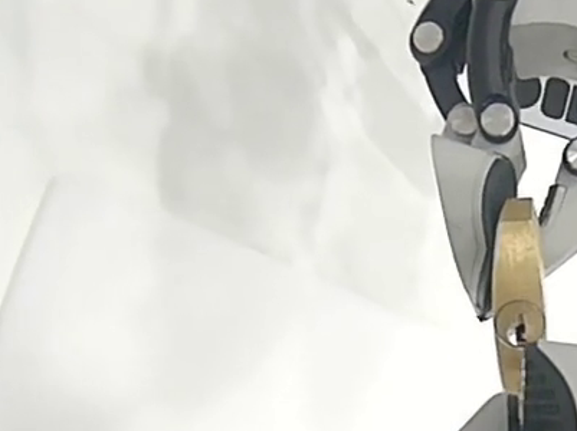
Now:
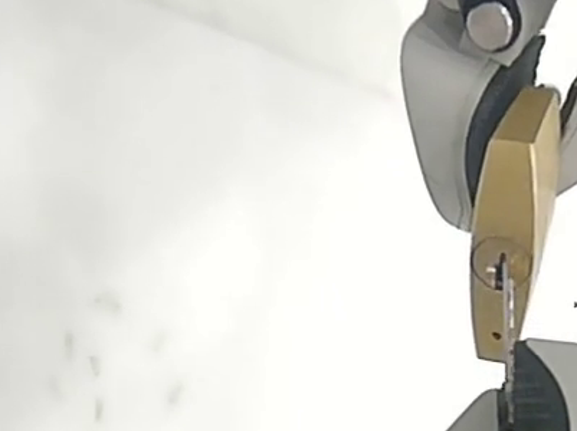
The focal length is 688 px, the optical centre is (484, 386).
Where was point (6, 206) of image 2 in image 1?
[129, 395]
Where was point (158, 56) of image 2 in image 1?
[261, 290]
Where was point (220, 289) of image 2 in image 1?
out of view
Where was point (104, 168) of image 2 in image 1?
[209, 372]
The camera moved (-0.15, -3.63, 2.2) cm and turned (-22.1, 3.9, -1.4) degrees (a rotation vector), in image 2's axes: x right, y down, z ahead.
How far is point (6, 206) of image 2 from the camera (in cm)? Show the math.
In image 1: (129, 395)
Lens distortion: too large to triangulate
Estimated depth ≈ 19.4 cm
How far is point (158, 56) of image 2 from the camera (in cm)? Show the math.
In image 1: (261, 290)
Lens distortion: too large to triangulate
Estimated depth ≈ 21.6 cm
